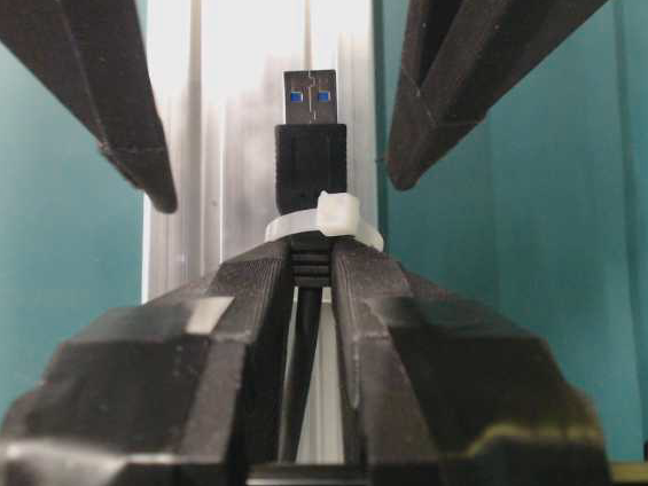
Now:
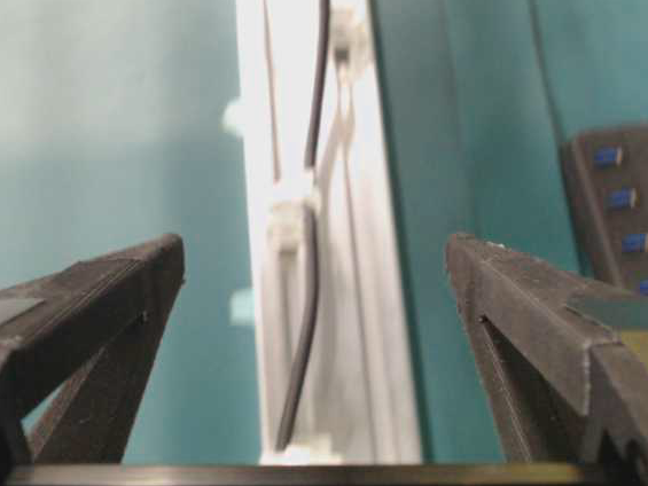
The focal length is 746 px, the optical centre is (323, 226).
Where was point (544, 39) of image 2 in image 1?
[641, 255]
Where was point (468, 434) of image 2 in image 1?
out of view
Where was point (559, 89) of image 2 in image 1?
out of view
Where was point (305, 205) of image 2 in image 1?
out of view
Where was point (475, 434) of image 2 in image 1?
out of view
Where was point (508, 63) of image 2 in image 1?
[583, 297]
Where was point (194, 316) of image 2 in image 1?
out of view
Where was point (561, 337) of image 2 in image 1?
on the gripper
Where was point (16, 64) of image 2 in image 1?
out of view
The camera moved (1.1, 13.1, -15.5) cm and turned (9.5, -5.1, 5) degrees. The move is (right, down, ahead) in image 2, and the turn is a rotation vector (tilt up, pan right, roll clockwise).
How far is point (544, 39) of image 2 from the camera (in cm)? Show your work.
Match in image 1: (641, 255)
Lens distortion: small
Without the rotation = (641, 255) rotated by (-9.5, 5.1, -5) degrees = (736, 352)
Parallax in y = 352 − 39 = 313 px
Pixels from centre = 352 − 226 = 126 px
Depth = (focal length × move down − pixels from centre × move ahead) / parallax = (746 × 13.1 − 126 × (-15.5)) / 313 = (9772.6 − (-1953)) / 313 = 11725.6 / 313 = 37.5 cm
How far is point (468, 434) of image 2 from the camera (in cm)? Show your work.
Match in image 1: out of view, so can't triangulate
Depth by eye ≈ 31.2 cm
